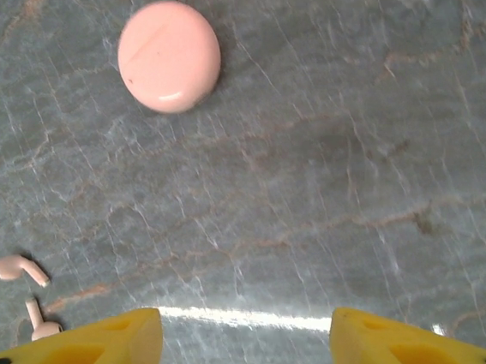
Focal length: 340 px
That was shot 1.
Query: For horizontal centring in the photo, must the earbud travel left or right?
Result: right
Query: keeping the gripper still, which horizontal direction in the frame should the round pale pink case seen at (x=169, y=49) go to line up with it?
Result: right
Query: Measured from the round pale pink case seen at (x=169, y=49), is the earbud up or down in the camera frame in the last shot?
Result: down
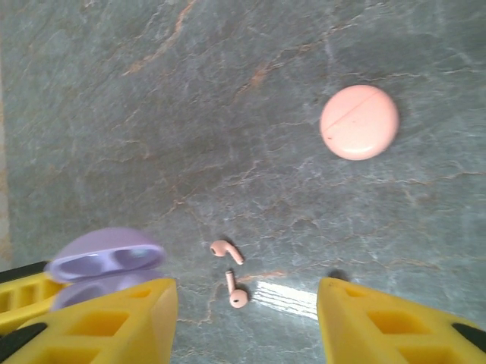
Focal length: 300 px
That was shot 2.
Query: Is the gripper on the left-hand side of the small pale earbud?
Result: No.
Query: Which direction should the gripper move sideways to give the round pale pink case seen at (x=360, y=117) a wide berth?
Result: left
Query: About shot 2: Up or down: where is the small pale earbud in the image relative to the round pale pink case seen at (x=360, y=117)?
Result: down
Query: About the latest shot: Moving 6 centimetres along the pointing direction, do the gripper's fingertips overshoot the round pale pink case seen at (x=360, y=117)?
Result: No.
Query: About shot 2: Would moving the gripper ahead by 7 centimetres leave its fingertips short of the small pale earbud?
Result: Yes.
